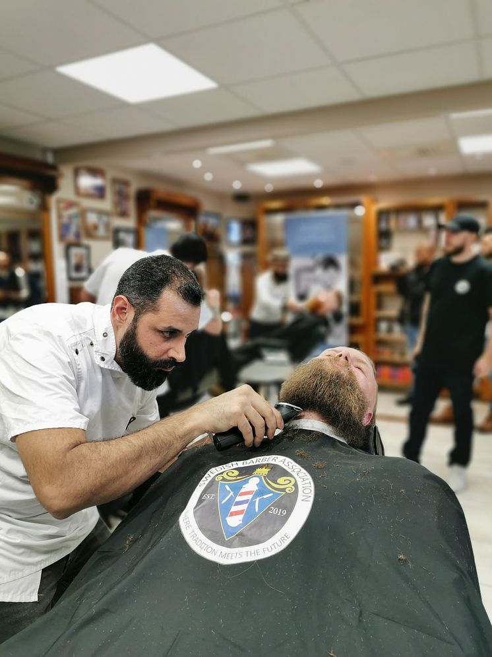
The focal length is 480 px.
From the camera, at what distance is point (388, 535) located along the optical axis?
980 mm

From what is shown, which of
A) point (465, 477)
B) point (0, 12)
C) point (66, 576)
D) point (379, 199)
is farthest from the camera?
point (379, 199)

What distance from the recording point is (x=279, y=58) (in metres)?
2.72

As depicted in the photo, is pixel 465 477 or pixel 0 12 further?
pixel 465 477

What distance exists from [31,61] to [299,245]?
3930mm

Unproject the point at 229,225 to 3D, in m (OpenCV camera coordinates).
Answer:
(-0.27, -1.66, 7.75)

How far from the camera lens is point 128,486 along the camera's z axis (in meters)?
1.05

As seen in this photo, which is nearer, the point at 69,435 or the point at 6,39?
the point at 69,435

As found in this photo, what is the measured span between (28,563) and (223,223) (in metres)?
6.97

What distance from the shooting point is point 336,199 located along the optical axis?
7035 mm

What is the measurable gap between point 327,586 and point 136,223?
559cm

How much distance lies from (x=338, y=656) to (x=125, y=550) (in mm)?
496

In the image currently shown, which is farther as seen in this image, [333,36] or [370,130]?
[370,130]

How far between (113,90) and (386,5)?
1.82 m

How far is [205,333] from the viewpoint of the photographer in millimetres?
3074

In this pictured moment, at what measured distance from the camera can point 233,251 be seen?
310 inches

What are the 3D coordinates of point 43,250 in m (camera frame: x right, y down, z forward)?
(-2.05, -0.79, 4.86)

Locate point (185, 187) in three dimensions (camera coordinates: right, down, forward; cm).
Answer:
(-86, -200, 684)

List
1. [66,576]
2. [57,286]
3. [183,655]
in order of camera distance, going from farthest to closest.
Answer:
[57,286]
[66,576]
[183,655]

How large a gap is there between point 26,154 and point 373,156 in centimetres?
352

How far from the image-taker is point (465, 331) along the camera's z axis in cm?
288

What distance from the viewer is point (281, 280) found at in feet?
17.4

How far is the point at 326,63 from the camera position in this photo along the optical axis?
2801 millimetres
